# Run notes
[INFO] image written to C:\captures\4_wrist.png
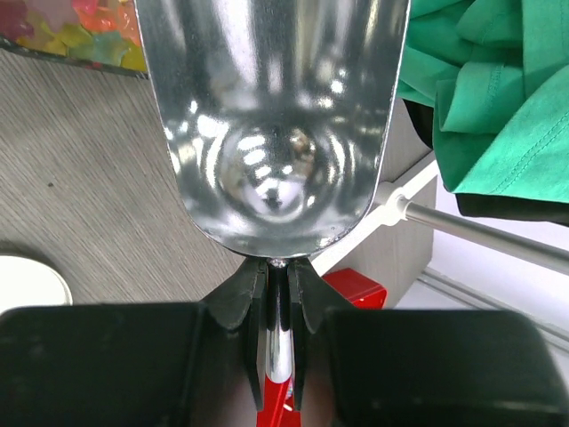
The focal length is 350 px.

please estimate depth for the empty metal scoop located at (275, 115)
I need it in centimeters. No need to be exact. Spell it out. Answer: Eight centimetres
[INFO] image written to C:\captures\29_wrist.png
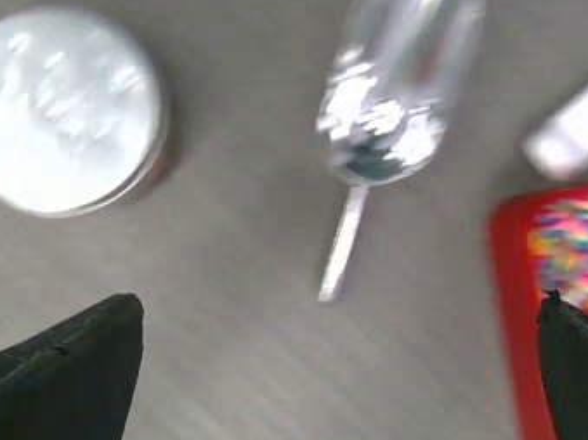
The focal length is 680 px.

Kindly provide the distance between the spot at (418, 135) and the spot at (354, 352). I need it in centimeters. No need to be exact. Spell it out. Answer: Twelve centimetres
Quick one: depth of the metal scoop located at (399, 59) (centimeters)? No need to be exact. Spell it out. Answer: Thirty-two centimetres
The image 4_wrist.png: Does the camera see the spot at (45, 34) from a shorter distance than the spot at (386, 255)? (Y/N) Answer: Y
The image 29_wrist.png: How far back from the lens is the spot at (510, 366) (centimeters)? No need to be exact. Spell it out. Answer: Thirty-six centimetres
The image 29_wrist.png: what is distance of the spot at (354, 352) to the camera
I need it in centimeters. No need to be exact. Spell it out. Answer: Thirty-six centimetres
